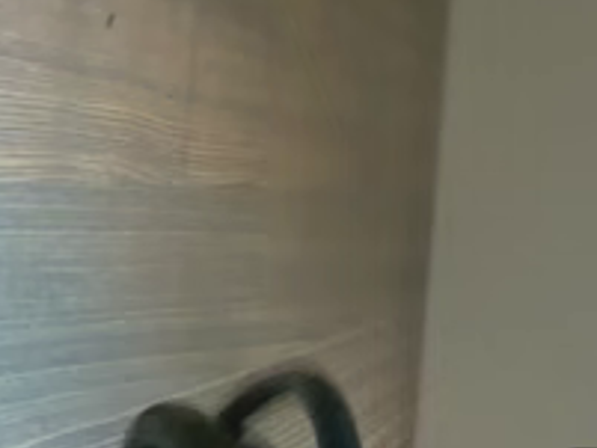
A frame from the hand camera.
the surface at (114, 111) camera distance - 18.4 in
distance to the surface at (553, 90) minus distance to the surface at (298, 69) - 10.2 in
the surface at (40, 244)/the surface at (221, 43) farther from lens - the surface at (221, 43)
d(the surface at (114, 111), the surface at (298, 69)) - 8.3 in
